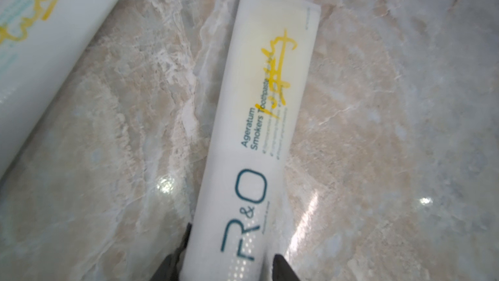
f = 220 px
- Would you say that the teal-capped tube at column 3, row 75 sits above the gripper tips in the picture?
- Yes.
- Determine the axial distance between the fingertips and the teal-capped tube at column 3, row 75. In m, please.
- The approach-axis offset between the TCP and the teal-capped tube at column 3, row 75 is 0.022 meters.
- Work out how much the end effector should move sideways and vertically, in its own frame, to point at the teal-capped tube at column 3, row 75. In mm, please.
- To center the teal-capped tube at column 3, row 75 on the tool axis, the gripper moves 86 millimeters to the left and 70 millimeters up.
